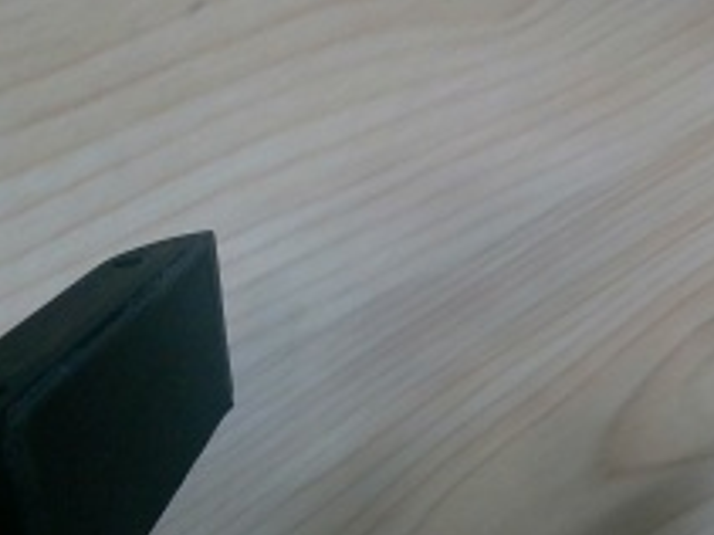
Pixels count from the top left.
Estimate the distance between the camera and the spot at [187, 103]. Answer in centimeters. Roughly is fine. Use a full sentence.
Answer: The depth of the spot at [187, 103] is 17 cm.
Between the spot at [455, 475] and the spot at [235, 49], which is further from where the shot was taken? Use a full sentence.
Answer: As for the spot at [235, 49] and the spot at [455, 475], the farther away is the spot at [235, 49].
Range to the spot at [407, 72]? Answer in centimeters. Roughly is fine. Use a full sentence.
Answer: The z-distance from the camera to the spot at [407, 72] is 17 cm.
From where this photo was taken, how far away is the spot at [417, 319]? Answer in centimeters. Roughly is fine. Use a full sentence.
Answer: Relative to the camera, the spot at [417, 319] sits at a depth of 14 cm.
